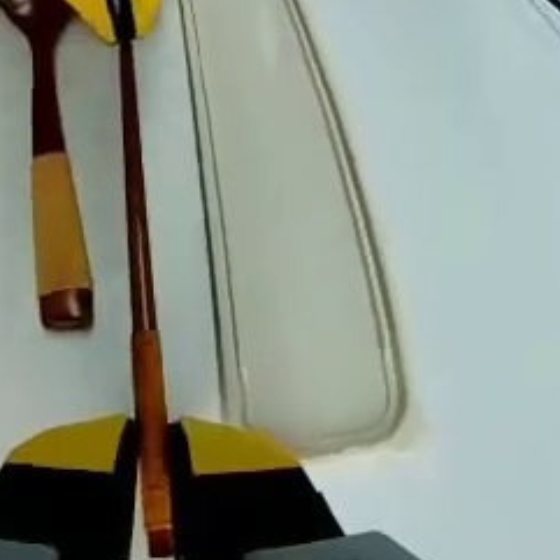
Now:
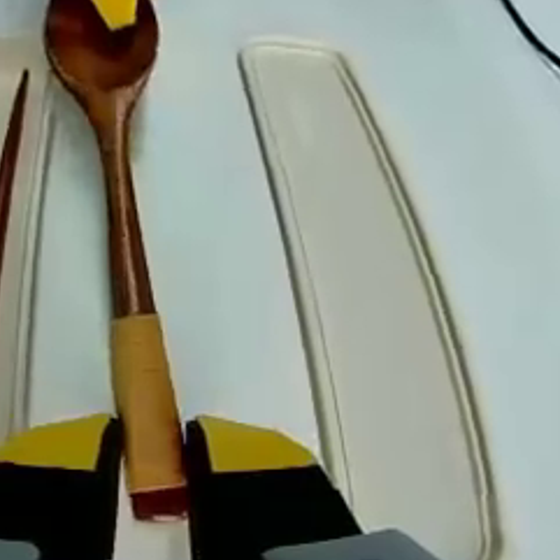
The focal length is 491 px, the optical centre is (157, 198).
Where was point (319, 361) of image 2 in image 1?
[215, 217]
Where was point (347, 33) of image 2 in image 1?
out of view
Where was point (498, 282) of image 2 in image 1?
[422, 163]
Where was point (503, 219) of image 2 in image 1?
[434, 107]
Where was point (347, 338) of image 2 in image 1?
[246, 198]
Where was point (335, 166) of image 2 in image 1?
[255, 48]
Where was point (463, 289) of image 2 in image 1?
[380, 165]
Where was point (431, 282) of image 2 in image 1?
[343, 155]
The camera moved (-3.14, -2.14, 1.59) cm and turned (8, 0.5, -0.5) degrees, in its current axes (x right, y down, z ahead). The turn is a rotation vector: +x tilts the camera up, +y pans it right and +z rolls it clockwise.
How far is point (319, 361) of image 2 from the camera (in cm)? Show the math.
Same point in image 1: (215, 217)
Lens distortion: too large to triangulate
Depth ≈ 13.5 cm
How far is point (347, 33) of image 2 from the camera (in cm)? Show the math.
Same point in image 1: out of view, so can't triangulate
Depth ≈ 25.1 cm
